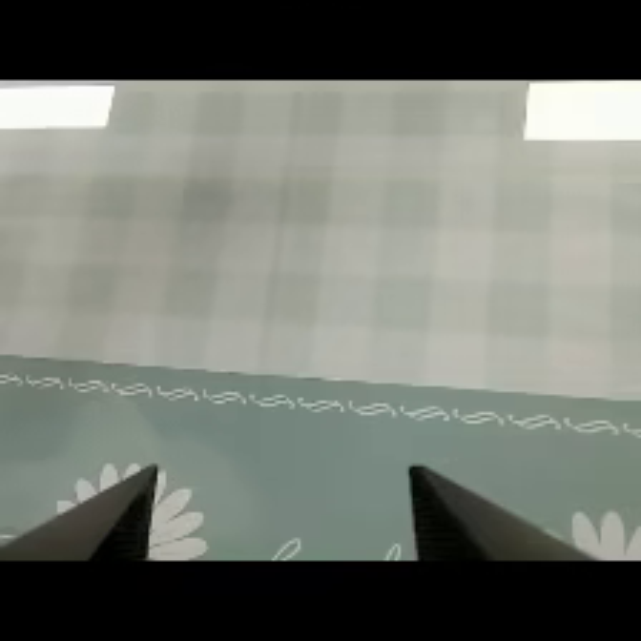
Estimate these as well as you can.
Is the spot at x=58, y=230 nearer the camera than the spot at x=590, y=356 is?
no
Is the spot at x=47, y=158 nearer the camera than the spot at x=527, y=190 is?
no
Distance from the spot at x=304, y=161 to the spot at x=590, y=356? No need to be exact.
~10 inches
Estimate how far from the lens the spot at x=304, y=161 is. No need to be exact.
~20 inches
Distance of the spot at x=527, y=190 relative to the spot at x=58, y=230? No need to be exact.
~14 inches
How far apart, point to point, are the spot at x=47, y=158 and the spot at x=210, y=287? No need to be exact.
~8 inches
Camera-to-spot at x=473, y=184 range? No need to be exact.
~19 inches
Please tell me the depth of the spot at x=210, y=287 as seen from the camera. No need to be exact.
~20 inches
